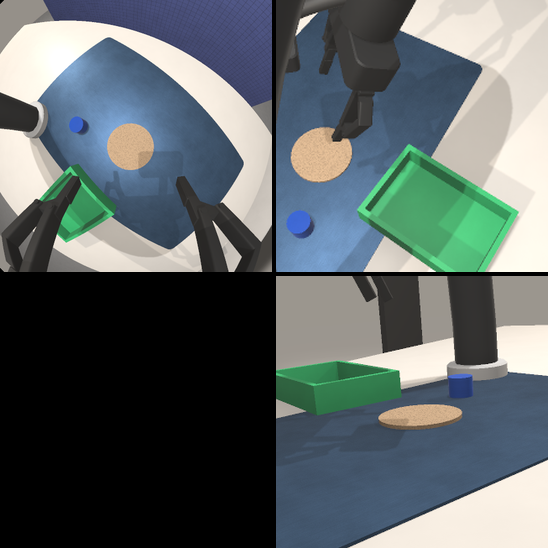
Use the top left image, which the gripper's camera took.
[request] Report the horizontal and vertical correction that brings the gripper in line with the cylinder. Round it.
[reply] Left by 10 centimeters and up by 2 centimeters
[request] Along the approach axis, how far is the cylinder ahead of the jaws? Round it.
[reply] 12 centimeters
